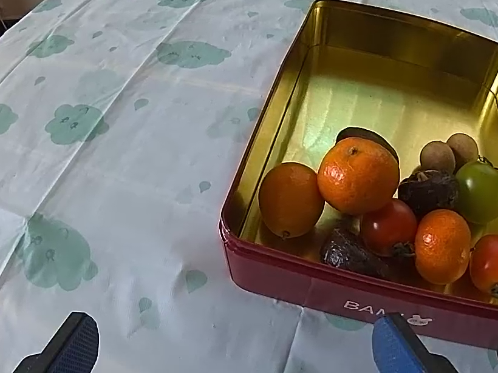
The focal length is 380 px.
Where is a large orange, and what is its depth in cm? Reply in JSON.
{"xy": [357, 172], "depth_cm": 16.5}
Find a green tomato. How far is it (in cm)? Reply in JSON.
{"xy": [485, 188], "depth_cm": 18.2}
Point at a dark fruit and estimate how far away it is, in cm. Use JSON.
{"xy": [427, 191], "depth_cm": 18.5}
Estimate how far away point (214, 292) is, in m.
0.193
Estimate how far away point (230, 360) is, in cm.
17.3
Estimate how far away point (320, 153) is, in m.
0.238
